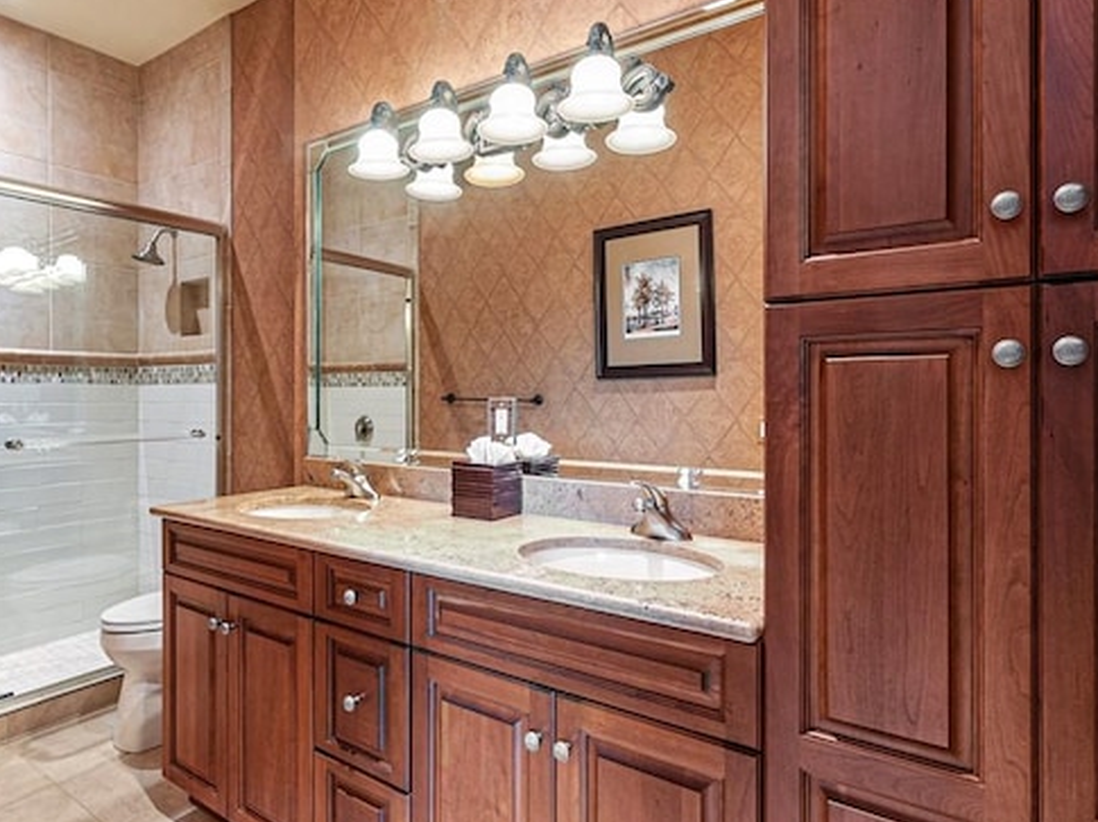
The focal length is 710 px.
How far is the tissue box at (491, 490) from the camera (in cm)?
183.2
